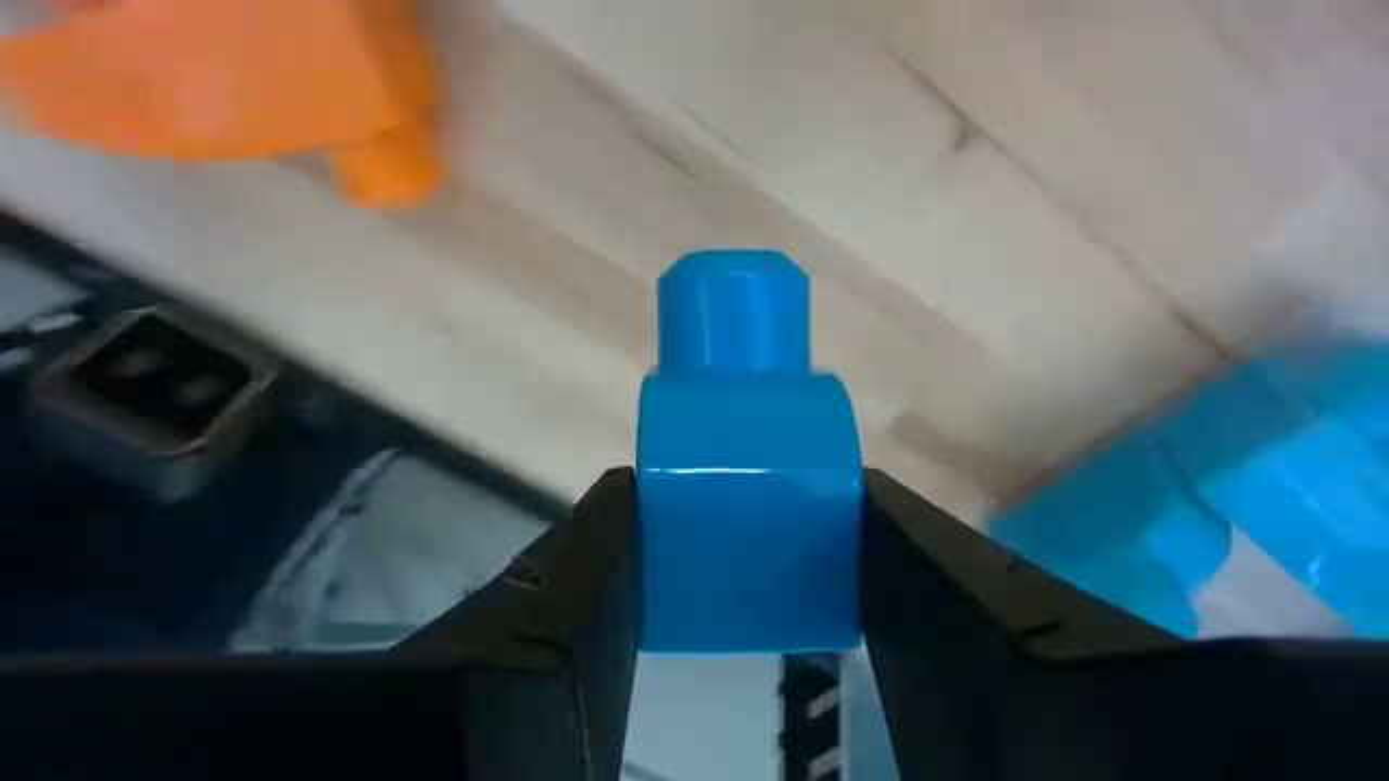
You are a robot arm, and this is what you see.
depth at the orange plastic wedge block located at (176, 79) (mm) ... 157
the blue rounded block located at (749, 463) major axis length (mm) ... 59
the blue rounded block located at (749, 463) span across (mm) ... 29
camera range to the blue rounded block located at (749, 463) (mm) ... 93
